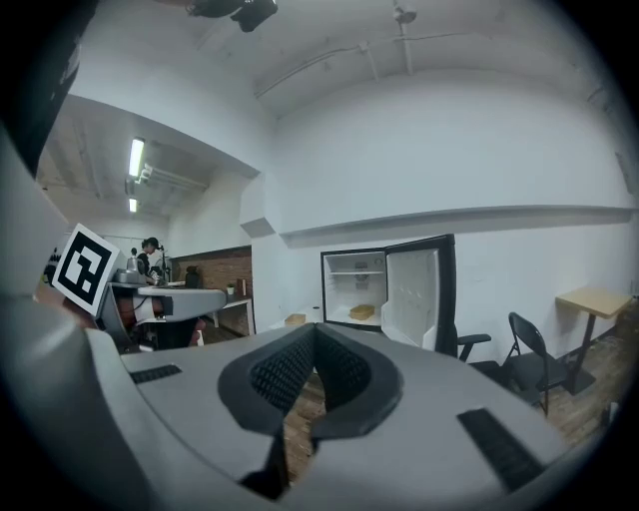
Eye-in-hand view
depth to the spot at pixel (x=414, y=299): 0.5 m.
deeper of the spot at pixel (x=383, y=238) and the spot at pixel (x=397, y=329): The spot at pixel (x=383, y=238).
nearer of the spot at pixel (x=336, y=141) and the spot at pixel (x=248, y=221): The spot at pixel (x=336, y=141).
